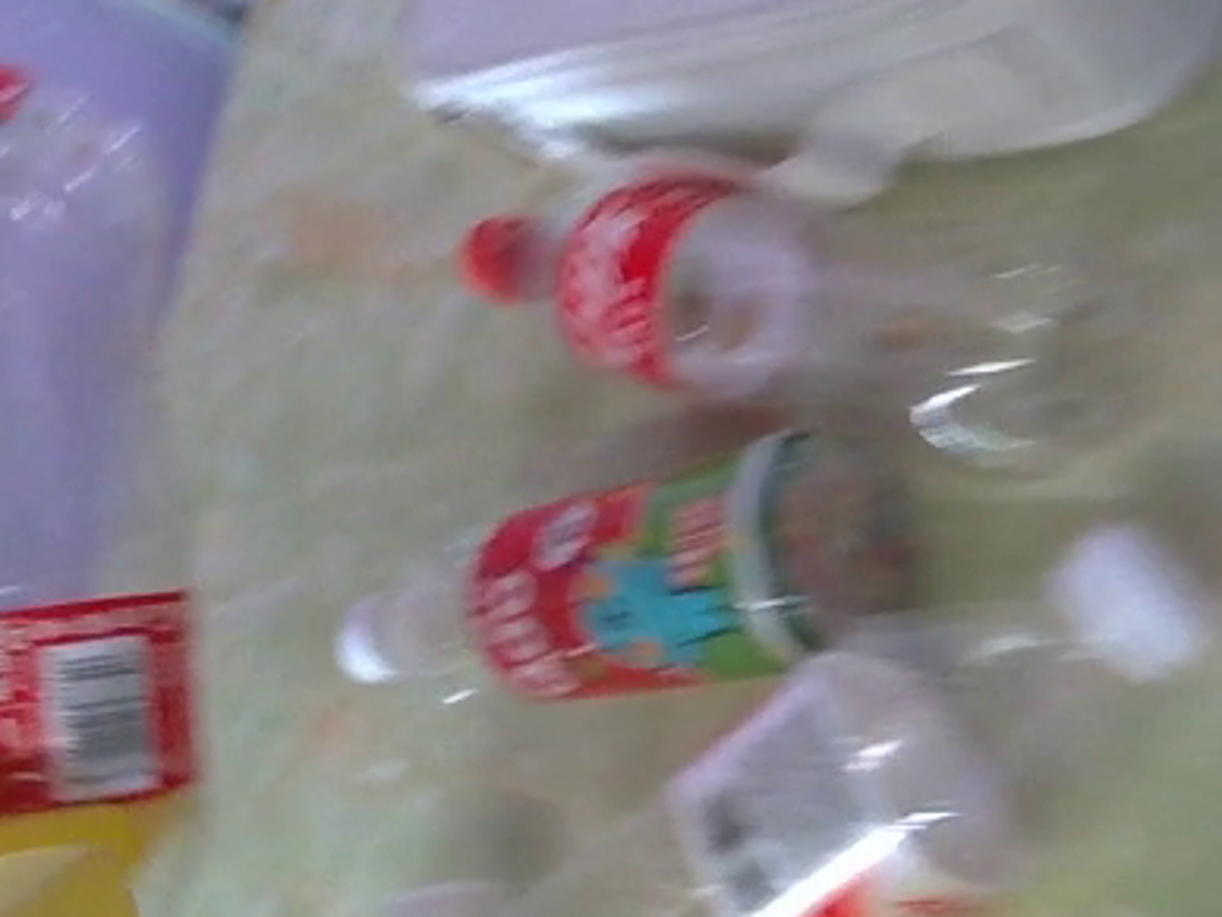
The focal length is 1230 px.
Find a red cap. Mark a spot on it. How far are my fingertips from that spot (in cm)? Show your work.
Where the fingertips would meet: pixel (727, 892), depth ≈ 9.3 cm
Red cap: pixel (502, 250), depth ≈ 43.2 cm
Forward = object depth − fingertip depth = 43.2 − 9.3 = 33.9 cm
Right of the fingertips ≈ -7.3 cm
Down from the fingertips ≈ -9.3 cm
Straight-line distance = √(forward² + right² + down²) = √(33.9² + (-7.3)² + (-9.3)²) = 35.9 cm
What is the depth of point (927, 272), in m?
0.360
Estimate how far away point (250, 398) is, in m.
0.613
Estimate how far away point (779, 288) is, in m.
0.359
